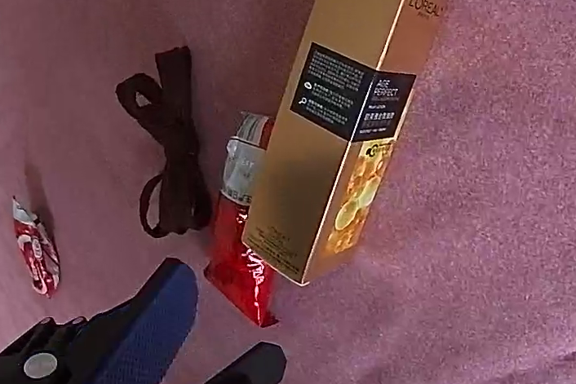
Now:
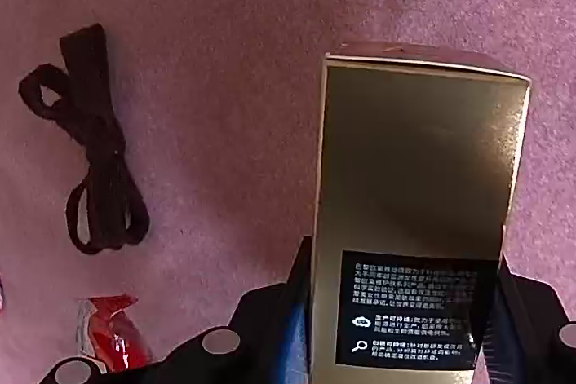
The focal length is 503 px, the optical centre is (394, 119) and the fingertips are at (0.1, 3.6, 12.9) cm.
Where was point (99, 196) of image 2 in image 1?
[171, 188]
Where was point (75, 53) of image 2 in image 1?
[167, 67]
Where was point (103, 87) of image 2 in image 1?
[187, 96]
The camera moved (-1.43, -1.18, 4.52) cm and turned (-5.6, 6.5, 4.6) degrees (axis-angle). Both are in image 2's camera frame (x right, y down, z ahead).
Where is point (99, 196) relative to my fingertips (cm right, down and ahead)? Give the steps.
In image 1: (171, 188)
Lens distortion: too large to triangulate
Estimated depth ≈ 19.7 cm
Right of the camera ≈ -13.3 cm
Down from the camera ≈ 3.5 cm
Offset = (right, down, depth) − fingertips = (-13.3, 3.5, 19.7) − (0.1, 3.6, 12.9) = (-13.4, -0.1, 6.8) cm
Between the fingers? no
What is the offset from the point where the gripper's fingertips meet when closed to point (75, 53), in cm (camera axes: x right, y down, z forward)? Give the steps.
In image 1: (167, 67)
Lens distortion: too large to triangulate
Estimated depth ≈ 18.2 cm
Right of the camera ≈ -13.6 cm
Down from the camera ≈ -2.8 cm
Offset = (right, down, depth) − fingertips = (-13.6, -2.8, 18.2) − (0.1, 3.6, 12.9) = (-13.7, -6.4, 5.3) cm
Between the fingers? no
